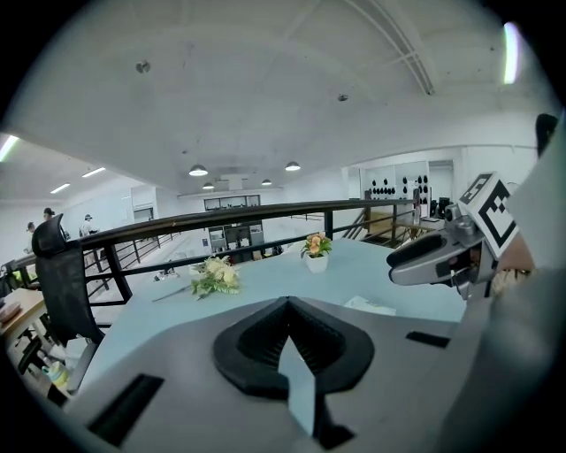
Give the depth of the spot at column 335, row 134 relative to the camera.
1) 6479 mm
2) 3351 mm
2
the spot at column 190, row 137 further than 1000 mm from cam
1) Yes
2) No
1
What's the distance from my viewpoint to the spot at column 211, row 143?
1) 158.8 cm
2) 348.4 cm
2
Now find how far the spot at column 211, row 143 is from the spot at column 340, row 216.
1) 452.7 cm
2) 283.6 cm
1
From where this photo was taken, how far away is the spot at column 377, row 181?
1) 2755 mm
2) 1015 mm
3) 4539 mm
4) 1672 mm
3
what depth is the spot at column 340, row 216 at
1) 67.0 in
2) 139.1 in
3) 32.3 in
2
